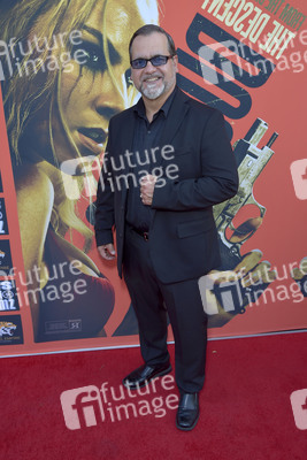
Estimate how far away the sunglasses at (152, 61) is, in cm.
145.5
